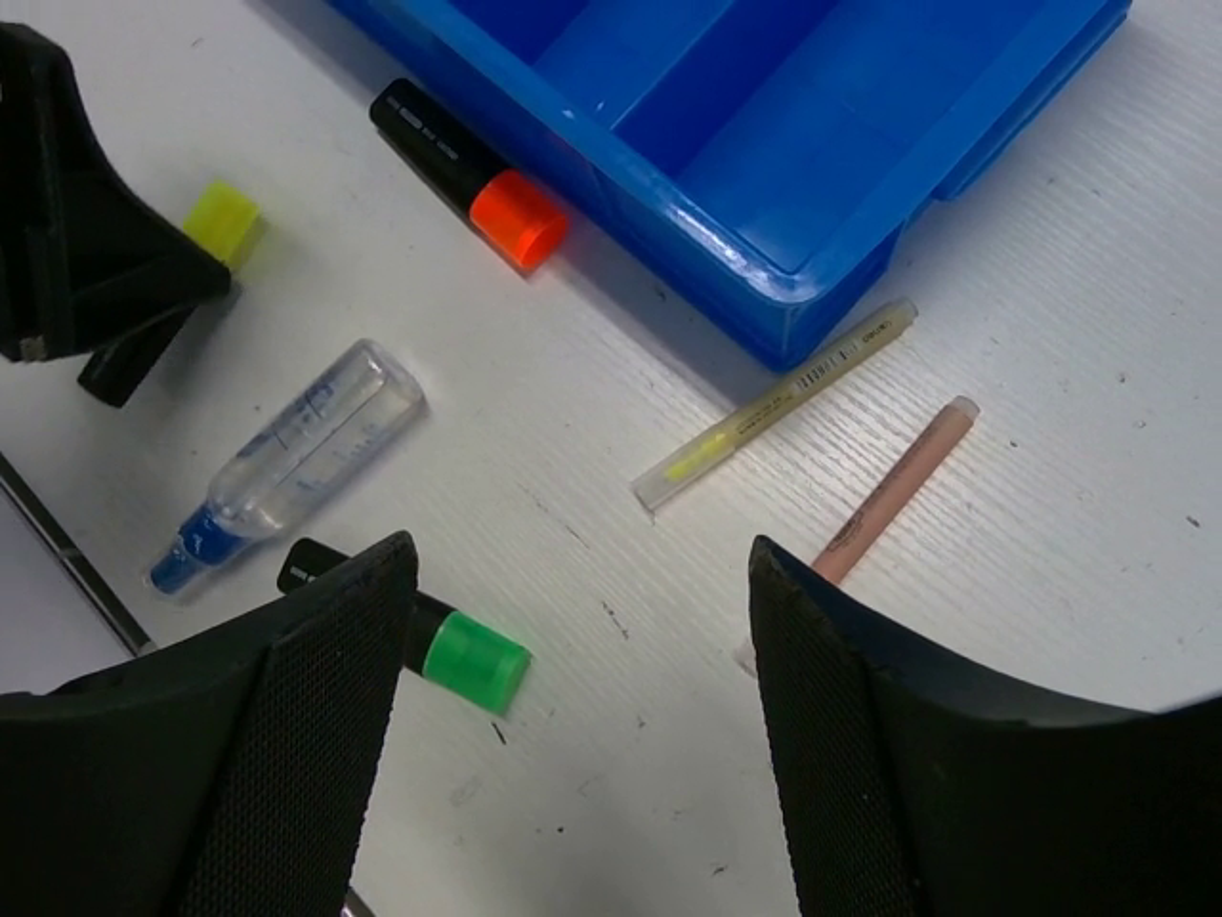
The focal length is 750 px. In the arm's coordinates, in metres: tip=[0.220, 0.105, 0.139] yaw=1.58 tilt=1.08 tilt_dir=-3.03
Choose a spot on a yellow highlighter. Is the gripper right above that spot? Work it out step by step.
Yellow highlighter: pixel (690, 463)
Spot straight below the gripper: (661, 577)
Gap right in the picture ≈ 0.011 m
Gap up in the picture ≈ 0.041 m
Picture right, in the arm's axes = (cos(yaw), sin(yaw)) = (cos(1.58), sin(1.58)) = (-0.009, 1.000)
Picture up, in the arm's axes = (-sin(yaw), cos(yaw)) = (-1.000, -0.009)
Move = gap right * picture right + gap up * picture up = 0.011 * (-0.009, 1.000) + 0.041 * (-1.000, -0.009) = (-0.041, 0.011) m
Goal = tip + move = (0.220, 0.105) + (-0.041, 0.011) = (0.179, 0.116) m
Distance to move = sqrt((-0.041)^2 + 0.011^2) = 0.042 m
Lined up (within 0.02 m)? 0.042 >= 0.02, so no
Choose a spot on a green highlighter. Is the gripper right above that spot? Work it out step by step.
Green highlighter: pixel (451, 650)
Spot straight below the gripper: (661, 577)
Gap right in the picture ≈ -0.074 m
Gap up in the picture ≈ -0.026 m
Picture right, in the arm's axes = (cos(yaw), sin(yaw)) = (cos(1.58), sin(1.58)) = (-0.009, 1.000)
Picture up, in the arm's axes = (-sin(yaw), cos(yaw)) = (-1.000, -0.009)
Move = gap right * picture right + gap up * picture up = -0.074 * (-0.009, 1.000) + (-0.026) * (-1.000, -0.009) = (0.027, -0.074) m
Goal = tip + move = (0.220, 0.105) + (0.027, -0.074) = (0.247, 0.031) m
Distance to move = sqrt(0.027^2 + (-0.074)^2) = 0.079 m
Lined up (within 0.02 m)? 0.079 >= 0.02, so no
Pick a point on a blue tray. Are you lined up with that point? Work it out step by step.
Blue tray: pixel (757, 144)
Spot straight below the gripper: (661, 577)
Gap right in the picture ≈ 0.040 m
Gap up in the picture ≈ 0.164 m
Picture right, in the arm's axes = (cos(yaw), sin(yaw)) = (cos(1.58), sin(1.58)) = (-0.009, 1.000)
Picture up, in the arm's axes = (-sin(yaw), cos(yaw)) = (-1.000, -0.009)
Move = gap right * picture right + gap up * picture up = 0.040 * (-0.009, 1.000) + 0.164 * (-1.000, -0.009) = (-0.164, 0.039) m
Goal = tip + move = (0.220, 0.105) + (-0.164, 0.039) = (0.056, 0.144) m
Distance to move = sqrt((-0.164)^2 + 0.039^2) = 0.169 m
Lined up (within 0.02 m)? 0.169 >= 0.02, so no
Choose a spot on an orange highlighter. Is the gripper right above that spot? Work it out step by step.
Orange highlighter: pixel (464, 170)
Spot straight below the gripper: (661, 577)
Gap right in the picture ≈ -0.076 m
Gap up in the picture ≈ 0.161 m
Picture right, in the arm's axes = (cos(yaw), sin(yaw)) = (cos(1.58), sin(1.58)) = (-0.009, 1.000)
Picture up, in the arm's axes = (-sin(yaw), cos(yaw)) = (-1.000, -0.009)
Move = gap right * picture right + gap up * picture up = -0.076 * (-0.009, 1.000) + 0.161 * (-1.000, -0.009) = (-0.160, -0.077) m
Goal = tip + move = (0.220, 0.105) + (-0.160, -0.077) = (0.060, 0.028) m
Distance to move = sqrt((-0.160)^2 + (-0.077)^2) = 0.178 m
Lined up (within 0.02 m)? 0.178 >= 0.02, so no
